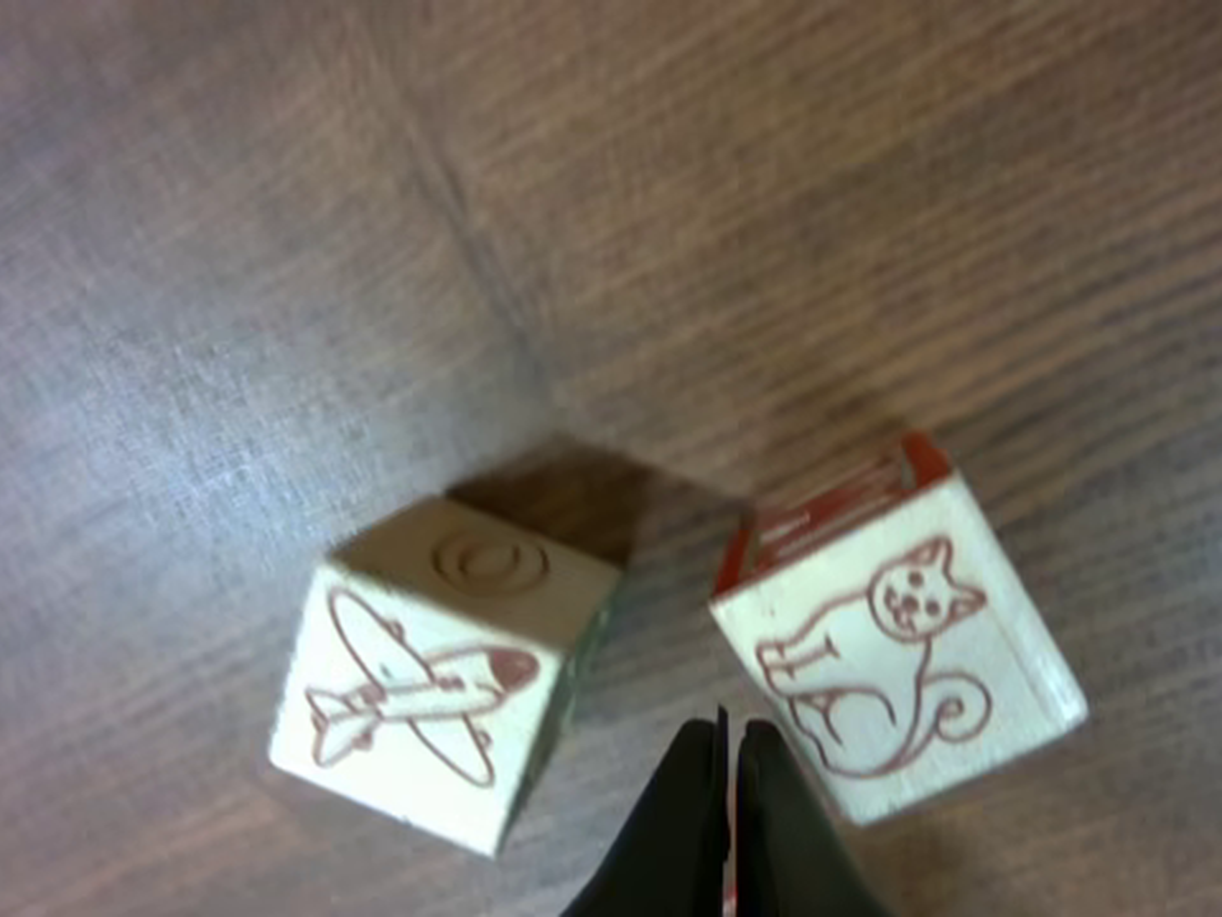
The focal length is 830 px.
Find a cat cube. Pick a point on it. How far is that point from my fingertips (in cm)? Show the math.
Where the fingertips would meet: at (728, 760), depth ~ 9.5 cm
Cat cube: at (871, 607), depth ~ 8.5 cm
Ahead = object depth - fingertip depth = 8.5 - 9.5 = -1.0 cm
Right of the fingertips ~ 1.5 cm
Down from the fingertips ~ -1.9 cm
Total distance = sqrt(ahead**2 + right**2 + down**2) = sqrt((-1.0)**2 + 1.5**2 + (-1.9)**2) = 2.6 cm
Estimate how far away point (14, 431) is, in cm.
12.8
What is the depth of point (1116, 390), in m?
0.11
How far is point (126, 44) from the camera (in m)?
0.11
